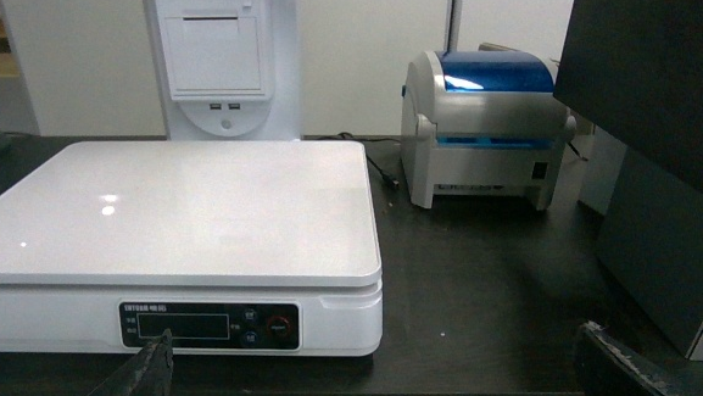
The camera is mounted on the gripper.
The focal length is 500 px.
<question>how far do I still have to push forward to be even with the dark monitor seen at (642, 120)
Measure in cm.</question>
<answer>28.9 centimeters</answer>
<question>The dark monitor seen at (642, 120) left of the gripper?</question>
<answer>no</answer>
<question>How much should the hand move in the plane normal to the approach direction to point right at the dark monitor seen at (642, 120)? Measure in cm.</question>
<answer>right: 22.3 centimeters and down: 3.6 centimeters</answer>
